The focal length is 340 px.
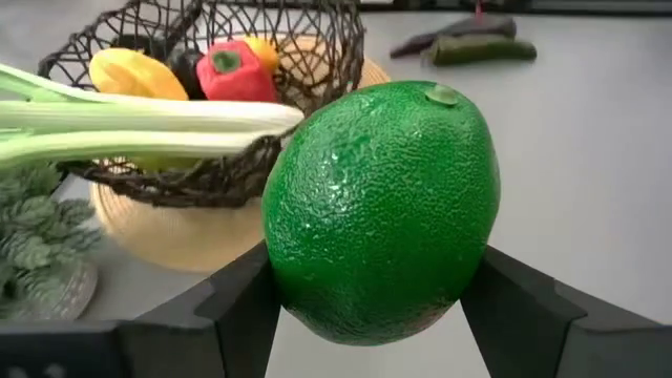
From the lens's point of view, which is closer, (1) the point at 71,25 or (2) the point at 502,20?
(2) the point at 502,20

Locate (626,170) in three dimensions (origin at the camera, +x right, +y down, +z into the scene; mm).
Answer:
(281, -21, 329)

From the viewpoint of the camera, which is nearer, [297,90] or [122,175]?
[122,175]

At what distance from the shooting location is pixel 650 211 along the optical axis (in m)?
0.30

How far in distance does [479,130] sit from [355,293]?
48 millimetres

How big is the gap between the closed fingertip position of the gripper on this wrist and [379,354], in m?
0.18

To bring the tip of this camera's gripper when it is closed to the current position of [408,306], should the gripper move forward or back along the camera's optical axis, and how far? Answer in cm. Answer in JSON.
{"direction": "back", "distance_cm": 3.1}

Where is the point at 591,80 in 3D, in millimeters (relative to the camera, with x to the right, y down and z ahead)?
(300, -133, 399)

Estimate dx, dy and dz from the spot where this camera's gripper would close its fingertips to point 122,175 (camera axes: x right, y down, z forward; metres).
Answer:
(-0.171, -0.031, 0.142)

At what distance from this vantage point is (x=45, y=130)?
0.23 m

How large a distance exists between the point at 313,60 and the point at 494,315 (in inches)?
15.84

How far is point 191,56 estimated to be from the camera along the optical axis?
0.38 meters

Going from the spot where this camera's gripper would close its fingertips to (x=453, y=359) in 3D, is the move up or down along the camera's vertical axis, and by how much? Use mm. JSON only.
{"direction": "down", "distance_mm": 106}

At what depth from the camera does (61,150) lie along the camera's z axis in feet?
0.75

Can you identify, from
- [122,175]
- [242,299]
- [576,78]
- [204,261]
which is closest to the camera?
[242,299]

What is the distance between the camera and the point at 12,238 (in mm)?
223

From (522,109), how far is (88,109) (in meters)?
0.41

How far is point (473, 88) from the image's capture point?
16.21 inches

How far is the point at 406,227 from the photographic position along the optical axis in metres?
0.07

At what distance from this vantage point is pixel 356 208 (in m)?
0.07

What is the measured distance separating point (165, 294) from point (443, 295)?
29.3cm

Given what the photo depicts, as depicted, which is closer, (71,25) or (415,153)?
(415,153)

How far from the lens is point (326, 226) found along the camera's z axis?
0.08 m

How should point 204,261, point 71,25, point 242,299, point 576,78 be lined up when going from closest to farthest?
point 242,299 → point 204,261 → point 576,78 → point 71,25

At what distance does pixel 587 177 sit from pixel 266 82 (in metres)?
0.33

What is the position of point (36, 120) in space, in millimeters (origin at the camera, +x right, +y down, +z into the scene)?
(-201, -48, 223)

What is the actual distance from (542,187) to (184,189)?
319mm
